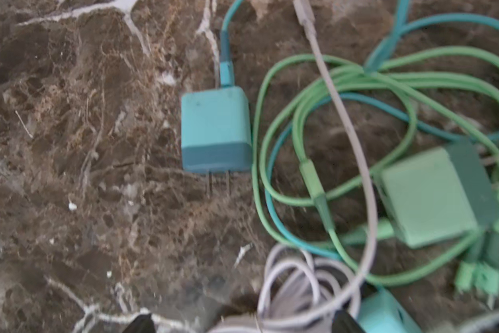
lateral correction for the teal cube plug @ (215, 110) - left
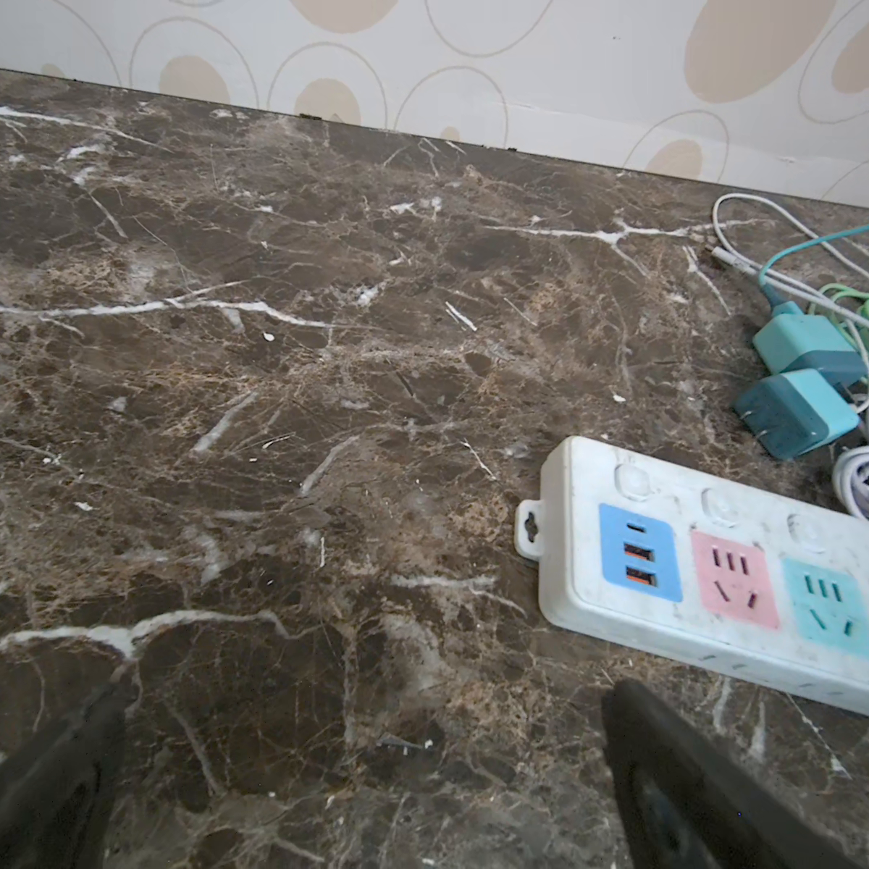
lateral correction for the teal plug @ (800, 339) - right
